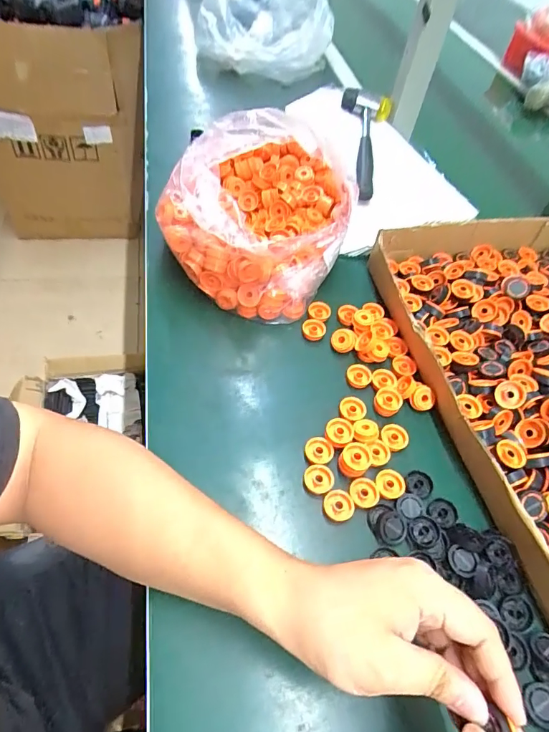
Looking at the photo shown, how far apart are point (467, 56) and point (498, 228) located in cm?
59.9

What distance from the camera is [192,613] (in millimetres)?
316

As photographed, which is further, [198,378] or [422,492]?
[198,378]

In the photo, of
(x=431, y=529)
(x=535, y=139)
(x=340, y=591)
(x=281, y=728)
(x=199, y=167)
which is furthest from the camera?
(x=535, y=139)

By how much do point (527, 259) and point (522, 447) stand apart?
1.056 feet

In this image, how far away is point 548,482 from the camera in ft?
1.221

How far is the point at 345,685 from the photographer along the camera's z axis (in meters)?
0.232

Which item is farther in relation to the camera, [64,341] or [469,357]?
[64,341]

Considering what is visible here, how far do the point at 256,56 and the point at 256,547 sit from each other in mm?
921

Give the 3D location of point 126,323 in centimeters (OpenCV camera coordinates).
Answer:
(-52.4, -15.1, 154.9)

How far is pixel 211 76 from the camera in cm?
93.7

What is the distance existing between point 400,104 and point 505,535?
0.632 m

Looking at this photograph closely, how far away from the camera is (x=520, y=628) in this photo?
1.092ft

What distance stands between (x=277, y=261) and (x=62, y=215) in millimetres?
1555

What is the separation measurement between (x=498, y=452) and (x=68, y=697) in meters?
0.453

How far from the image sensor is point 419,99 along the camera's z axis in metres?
0.699

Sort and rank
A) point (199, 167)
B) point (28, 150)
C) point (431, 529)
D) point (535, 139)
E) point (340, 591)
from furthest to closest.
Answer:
point (28, 150), point (535, 139), point (199, 167), point (431, 529), point (340, 591)

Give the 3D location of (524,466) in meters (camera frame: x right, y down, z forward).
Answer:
(0.215, 0.087, 0.377)

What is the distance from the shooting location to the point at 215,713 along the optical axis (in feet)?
0.961

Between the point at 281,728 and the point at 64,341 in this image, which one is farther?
the point at 64,341

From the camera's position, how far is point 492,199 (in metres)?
0.968

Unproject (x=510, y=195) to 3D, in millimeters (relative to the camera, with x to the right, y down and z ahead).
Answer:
(515, -371, 954)

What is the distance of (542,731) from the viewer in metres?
0.298
